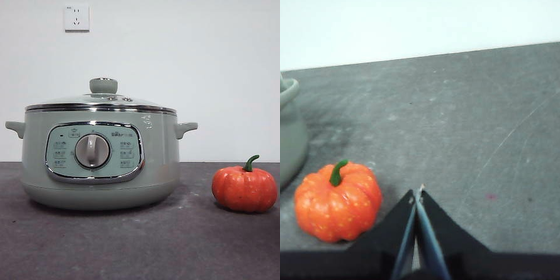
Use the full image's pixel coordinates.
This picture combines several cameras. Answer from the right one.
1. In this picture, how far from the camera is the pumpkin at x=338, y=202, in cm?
Somewhere near 25.2 centimeters.
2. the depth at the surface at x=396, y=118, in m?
0.474 meters.
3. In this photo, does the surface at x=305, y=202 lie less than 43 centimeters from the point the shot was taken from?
Yep.
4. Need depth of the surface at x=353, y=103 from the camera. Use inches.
Roughly 22.1 inches.
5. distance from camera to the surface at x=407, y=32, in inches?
The camera is 29.0 inches from the surface at x=407, y=32.
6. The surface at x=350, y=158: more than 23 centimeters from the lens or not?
Yep.
